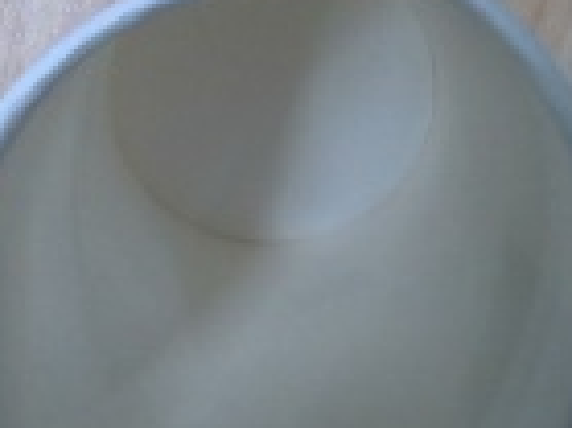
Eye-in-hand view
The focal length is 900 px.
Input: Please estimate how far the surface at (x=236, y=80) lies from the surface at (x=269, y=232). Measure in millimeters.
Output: ~29mm
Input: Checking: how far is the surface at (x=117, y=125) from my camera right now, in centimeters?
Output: ~15.7cm
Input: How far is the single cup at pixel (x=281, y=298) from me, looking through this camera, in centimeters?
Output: ~14.5cm
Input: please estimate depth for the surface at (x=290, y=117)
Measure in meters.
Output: ~0.154m
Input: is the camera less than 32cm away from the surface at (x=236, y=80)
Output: yes
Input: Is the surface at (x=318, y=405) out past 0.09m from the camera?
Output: yes
